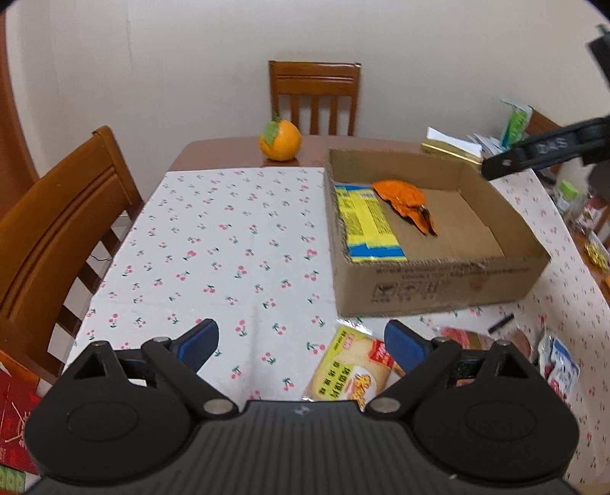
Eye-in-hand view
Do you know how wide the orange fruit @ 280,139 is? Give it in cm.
7.6 centimeters
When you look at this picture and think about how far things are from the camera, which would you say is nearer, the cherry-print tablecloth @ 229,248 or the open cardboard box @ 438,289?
the open cardboard box
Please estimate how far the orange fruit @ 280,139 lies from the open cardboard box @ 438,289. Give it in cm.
37.7 centimeters
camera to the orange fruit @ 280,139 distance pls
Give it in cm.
48.2 centimeters
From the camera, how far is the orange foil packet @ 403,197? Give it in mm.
378 millimeters
